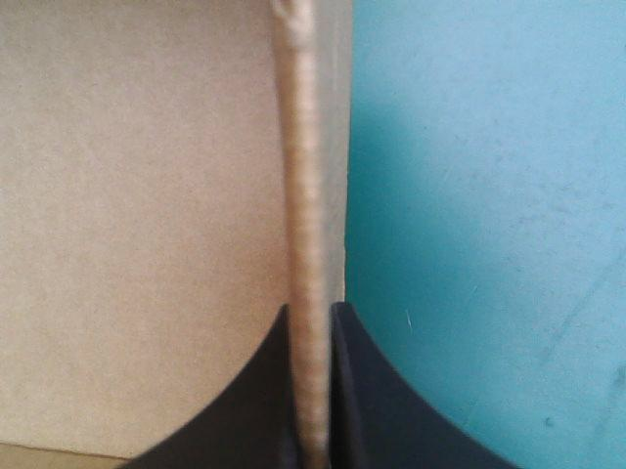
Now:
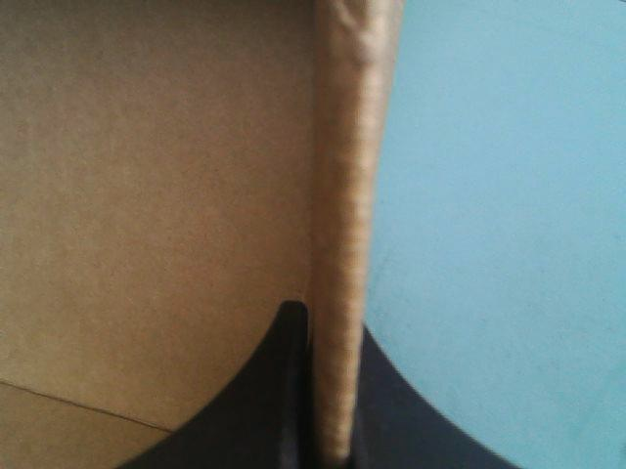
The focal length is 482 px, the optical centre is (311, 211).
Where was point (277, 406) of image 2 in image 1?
on the gripper
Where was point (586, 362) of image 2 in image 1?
[538, 262]
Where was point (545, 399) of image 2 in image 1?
[476, 315]
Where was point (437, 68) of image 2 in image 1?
out of view
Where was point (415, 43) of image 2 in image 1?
out of view
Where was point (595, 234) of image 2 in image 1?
[561, 65]
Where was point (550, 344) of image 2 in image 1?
[484, 241]
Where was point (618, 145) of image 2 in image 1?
out of view
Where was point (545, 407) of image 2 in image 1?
[476, 326]
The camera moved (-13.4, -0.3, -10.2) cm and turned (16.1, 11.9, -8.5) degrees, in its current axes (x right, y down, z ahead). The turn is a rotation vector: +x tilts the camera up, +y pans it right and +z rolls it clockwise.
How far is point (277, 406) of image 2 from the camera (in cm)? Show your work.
Match in image 1: it moves with the camera, so can't triangulate
Estimated depth: about 7.5 cm
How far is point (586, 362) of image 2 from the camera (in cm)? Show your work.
Match in image 1: (538, 262)
Lens distortion: small
With the camera's turn undone = (538, 262) rotated by (-16.1, -11.9, 8.5) degrees = (418, 425)
Shift in x = 418 - 586 = -168 px
Pixels from centre = 418 - 311 = 107 px
Depth = (focal length * move right - pixels from centre * move ahead) / shift = (482 * (-13.4) - 107 * (-10.2)) / (-168) = (-6458.8 - (-1091.4)) / (-168) = -5367.4 / (-168) = 31.9 cm
